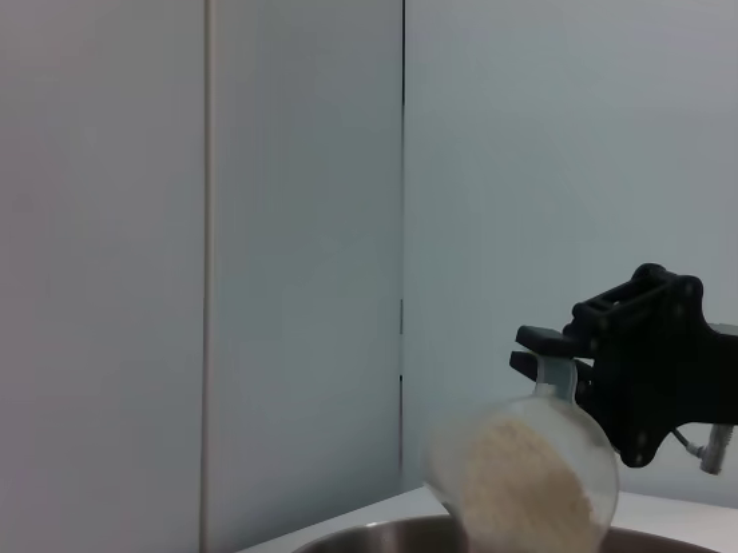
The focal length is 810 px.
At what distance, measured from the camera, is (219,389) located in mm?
663

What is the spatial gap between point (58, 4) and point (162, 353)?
24.7 cm

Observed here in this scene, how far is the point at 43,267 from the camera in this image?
51.1cm

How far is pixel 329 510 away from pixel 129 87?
468 millimetres

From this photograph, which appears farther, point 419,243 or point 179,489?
point 419,243

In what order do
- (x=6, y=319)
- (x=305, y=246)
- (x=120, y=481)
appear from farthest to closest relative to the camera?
(x=305, y=246) > (x=120, y=481) > (x=6, y=319)

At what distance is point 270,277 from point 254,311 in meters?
0.04

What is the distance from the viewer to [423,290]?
97.1 centimetres

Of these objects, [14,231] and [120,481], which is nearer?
[14,231]

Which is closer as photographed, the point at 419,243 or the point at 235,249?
the point at 235,249

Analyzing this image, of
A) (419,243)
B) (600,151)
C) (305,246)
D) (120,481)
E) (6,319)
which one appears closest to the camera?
(6,319)

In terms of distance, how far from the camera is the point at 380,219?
0.93 meters

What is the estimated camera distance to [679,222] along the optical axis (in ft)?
2.71

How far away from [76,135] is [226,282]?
0.598ft

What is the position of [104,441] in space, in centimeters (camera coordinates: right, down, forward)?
(-18.0, 11.3, 55.8)

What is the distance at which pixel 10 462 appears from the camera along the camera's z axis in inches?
19.51

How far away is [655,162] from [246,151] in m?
0.42

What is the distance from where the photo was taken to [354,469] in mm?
876

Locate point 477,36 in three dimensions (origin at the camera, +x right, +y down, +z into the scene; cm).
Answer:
(12.4, -27.3, 93.2)

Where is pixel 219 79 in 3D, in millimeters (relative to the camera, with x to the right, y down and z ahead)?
(-119, -158, 654)

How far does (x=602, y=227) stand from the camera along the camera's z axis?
0.86 meters

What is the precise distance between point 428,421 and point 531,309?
187 mm

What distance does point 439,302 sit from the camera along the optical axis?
37.83 inches
